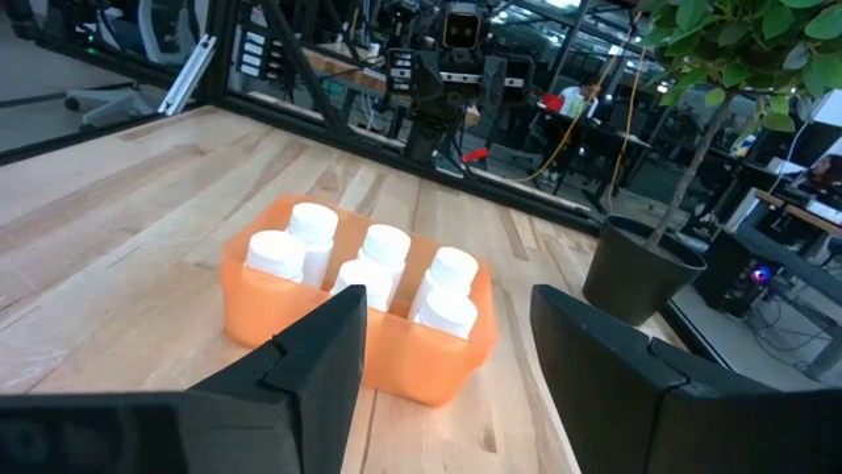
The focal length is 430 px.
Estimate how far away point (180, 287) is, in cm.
31.9
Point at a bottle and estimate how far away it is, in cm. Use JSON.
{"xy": [276, 254], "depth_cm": 26.0}
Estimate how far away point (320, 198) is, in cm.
53.8
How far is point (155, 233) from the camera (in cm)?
36.5
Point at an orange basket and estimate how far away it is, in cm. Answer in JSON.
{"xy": [422, 361], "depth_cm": 27.1}
